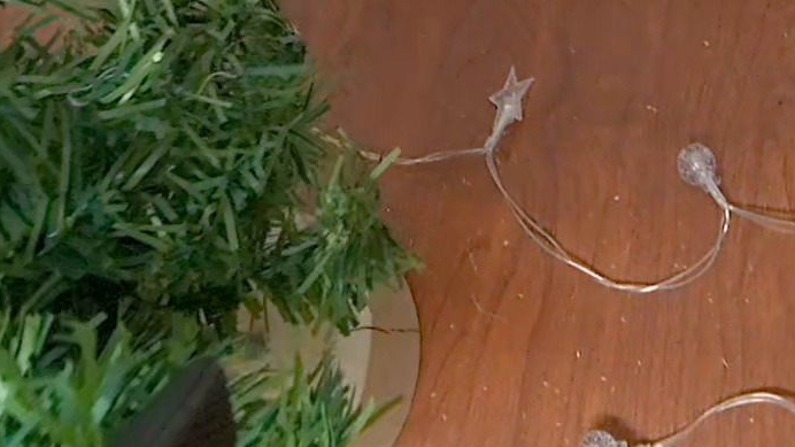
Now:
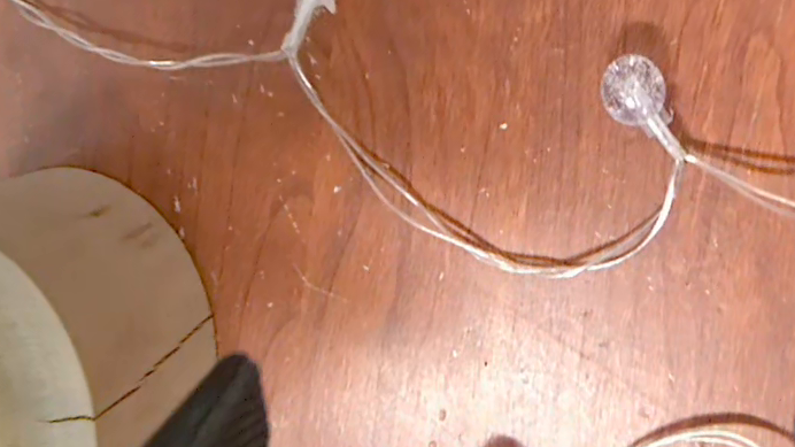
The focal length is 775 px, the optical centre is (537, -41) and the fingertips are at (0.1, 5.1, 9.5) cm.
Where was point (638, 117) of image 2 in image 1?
[699, 178]
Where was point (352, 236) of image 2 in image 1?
[514, 274]
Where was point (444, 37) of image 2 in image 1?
[582, 145]
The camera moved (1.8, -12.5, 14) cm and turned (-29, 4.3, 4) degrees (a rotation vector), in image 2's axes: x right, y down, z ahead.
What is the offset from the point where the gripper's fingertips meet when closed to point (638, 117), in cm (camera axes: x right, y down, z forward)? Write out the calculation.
Match in image 1: (699, 178)
Lens distortion: small
With the camera's turn undone = (699, 178) rotated by (29, -4.3, -4) degrees = (638, -233)
Parallax in y = -233 - 117 = -350 px
Pixels from centre = -233 - (-41) = -192 px
Depth = (focal length * move down - pixels from centre * move ahead) / parallax = (775 * (-12.5) - (-192) * 14) / (-350) = (-9687.5 - (-2688)) / (-350) = -6999.5 / (-350) = 20.0 cm
Right of the camera ~ 2.6 cm
Down from the camera ~ 3.8 cm
Offset = (right, down, depth) - fingertips = (2.6, 3.8, 20.0) - (0.1, 5.1, 9.5) = (2.5, -1.3, 10.5) cm
Is that point where the fingertips would close? no
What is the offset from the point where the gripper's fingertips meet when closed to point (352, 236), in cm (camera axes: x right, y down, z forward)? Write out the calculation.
Match in image 1: (514, 274)
Lens distortion: small
With the camera's turn undone = (514, 274) rotated by (29, -4.3, -4) degrees = (465, -131)
Parallax in y = -131 - 236 = -367 px
Pixels from centre = -131 - (-41) = -90 px
Depth = (focal length * move down - pixels from centre * move ahead) / parallax = (775 * (-12.5) - (-90) * 14) / (-367) = (-9687.5 - (-1260)) / (-367) = -8427.5 / (-367) = 23.0 cm
Right of the camera ~ -5.5 cm
Down from the camera ~ 7.6 cm
Offset = (right, down, depth) - fingertips = (-5.5, 7.6, 23.0) - (0.1, 5.1, 9.5) = (-5.6, 2.5, 13.5) cm
Is that point where the fingertips would close? no
